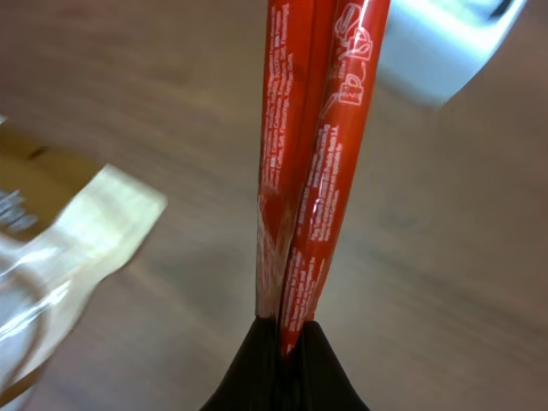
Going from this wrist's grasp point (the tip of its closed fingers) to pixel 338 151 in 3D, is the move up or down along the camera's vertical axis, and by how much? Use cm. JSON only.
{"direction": "up", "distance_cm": 4.6}

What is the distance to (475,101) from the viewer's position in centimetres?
29.0

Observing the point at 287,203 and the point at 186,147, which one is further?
the point at 186,147

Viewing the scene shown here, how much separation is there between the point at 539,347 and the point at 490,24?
22.1 centimetres

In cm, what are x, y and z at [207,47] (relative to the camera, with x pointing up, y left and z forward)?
(11.4, 4.8, 26.9)

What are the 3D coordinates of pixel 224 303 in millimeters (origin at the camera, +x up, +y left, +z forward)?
(-60, 30, 229)

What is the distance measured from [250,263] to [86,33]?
19.4 centimetres

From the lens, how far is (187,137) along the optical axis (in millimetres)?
251

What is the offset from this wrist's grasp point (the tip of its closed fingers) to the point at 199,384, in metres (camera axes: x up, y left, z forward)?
(-0.069, 0.048, 0.122)

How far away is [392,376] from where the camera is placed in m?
0.231

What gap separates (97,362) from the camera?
0.213 metres

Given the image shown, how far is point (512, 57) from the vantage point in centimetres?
30.6

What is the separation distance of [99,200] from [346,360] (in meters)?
0.177

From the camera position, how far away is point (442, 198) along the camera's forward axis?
265 millimetres

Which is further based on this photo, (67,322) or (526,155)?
(526,155)

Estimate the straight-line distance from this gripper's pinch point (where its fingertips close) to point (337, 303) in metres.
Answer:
0.150

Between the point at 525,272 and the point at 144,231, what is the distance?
266 millimetres

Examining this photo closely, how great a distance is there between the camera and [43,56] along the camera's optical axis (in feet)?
0.824

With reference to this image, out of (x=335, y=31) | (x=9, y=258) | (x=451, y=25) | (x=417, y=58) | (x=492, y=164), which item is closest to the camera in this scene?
(x=335, y=31)

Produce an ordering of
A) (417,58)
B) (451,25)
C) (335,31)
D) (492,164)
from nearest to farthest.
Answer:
(335,31) < (451,25) < (417,58) < (492,164)

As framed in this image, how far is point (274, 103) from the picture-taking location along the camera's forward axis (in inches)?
3.21

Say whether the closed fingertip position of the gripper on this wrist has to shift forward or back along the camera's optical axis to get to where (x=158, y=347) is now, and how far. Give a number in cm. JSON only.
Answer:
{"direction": "forward", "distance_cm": 12.4}

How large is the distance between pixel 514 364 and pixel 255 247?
194 mm

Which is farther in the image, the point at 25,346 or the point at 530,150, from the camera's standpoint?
the point at 530,150

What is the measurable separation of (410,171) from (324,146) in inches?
8.32

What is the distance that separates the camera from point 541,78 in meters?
0.305

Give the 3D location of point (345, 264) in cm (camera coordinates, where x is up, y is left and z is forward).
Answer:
(-3.9, -4.8, 24.4)
